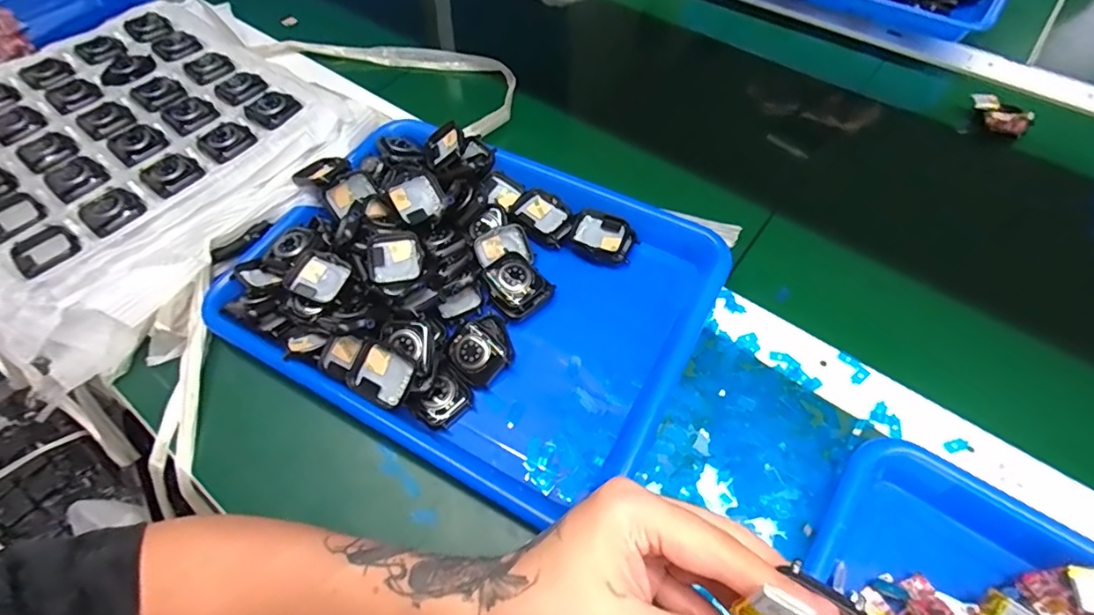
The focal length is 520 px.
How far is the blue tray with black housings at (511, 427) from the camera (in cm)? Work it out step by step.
Endpoints: (222, 278), (585, 494)
Real size ≈ 31.8 cm
Size in pixels = √((585 - 222)² + (494 - 278)²) = 422 px
Depth = focal length × real size / size in pixels = 520 × 31.8 / 422 = 39.2 cm
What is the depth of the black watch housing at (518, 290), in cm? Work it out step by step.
Endpoints: (495, 260), (533, 311)
Real size ≈ 4.8 cm
Size in pixels = √((533 - 495)² + (311 - 260)²) = 64 px
Depth = focal length × real size / size in pixels = 520 × 4.8 / 64 = 39.0 cm
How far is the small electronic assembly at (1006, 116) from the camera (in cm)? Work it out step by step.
Endpoints: (970, 95), (1033, 123)
Real size ≈ 6.5 cm
Size in pixels = √((1033 - 970)² + (123 - 95)²) = 69 px
Depth = focal length × real size / size in pixels = 520 × 6.5 / 69 = 49.0 cm
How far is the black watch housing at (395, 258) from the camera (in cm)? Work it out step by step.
Endpoints: (366, 258), (423, 258)
Real size ≈ 4.2 cm
Size in pixels = 423 - 366 = 57 px
Depth = focal length × real size / size in pixels = 520 × 4.2 / 57 = 38.3 cm
